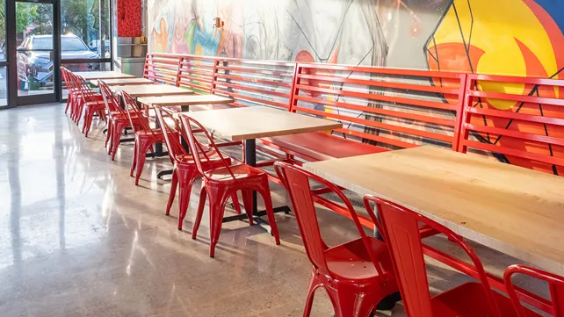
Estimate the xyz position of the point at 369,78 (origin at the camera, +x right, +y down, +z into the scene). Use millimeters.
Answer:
(831, -756, 4942)

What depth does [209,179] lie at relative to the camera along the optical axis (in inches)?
154

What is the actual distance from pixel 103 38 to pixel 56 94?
1734 mm

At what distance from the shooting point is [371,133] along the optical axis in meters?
4.98

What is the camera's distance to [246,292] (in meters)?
3.22

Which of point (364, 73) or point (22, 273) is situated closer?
point (22, 273)

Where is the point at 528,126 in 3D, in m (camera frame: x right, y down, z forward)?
(1.63, -0.21, 3.42)

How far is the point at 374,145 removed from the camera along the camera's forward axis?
498 cm

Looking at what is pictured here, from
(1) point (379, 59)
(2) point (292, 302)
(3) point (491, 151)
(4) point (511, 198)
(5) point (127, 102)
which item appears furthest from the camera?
(5) point (127, 102)

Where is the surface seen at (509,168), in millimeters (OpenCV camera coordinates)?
(1167, 47, 2666)

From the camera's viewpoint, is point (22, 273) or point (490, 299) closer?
point (490, 299)

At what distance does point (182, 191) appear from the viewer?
14.5ft

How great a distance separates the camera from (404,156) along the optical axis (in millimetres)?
2895

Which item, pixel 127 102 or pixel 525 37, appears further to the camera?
pixel 127 102

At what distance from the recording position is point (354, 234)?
4.11 meters

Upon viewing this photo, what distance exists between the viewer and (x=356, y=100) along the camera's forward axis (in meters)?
5.16

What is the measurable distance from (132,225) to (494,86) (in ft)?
9.78

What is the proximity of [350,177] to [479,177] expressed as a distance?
599mm

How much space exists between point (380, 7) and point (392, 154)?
2.35 m

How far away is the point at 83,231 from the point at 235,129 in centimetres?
150

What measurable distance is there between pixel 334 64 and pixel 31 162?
153 inches

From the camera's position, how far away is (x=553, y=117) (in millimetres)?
3264

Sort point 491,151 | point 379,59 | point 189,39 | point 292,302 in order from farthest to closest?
1. point 189,39
2. point 379,59
3. point 491,151
4. point 292,302
